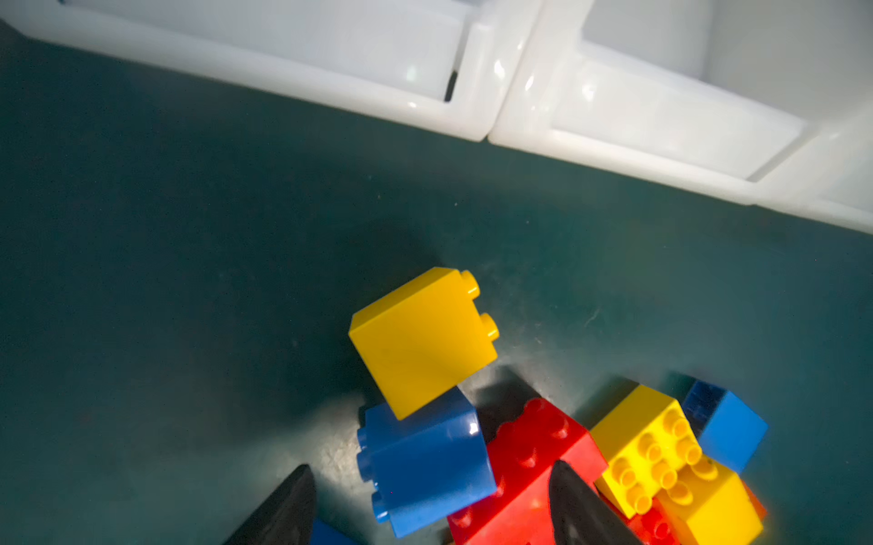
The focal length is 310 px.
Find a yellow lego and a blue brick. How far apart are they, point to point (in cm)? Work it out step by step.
Yellow lego: at (423, 337), depth ≈ 9.9 cm
Blue brick: at (729, 428), depth ≈ 15.7 cm
Difference in the image plane ≈ 16.6 cm
Depth difference = 15.7 - 9.9 = 5.8 cm
Straight-line distance = sqrt(difference in the image plane^2 + depth difference^2) = sqrt(16.6^2 + 5.8^2) = 17.6 cm
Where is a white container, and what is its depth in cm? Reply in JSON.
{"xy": [371, 57], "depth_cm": 7.8}
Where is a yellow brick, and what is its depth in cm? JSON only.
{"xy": [707, 504], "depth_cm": 13.8}
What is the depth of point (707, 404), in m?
0.158
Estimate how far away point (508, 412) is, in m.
0.144
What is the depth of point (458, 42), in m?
0.077
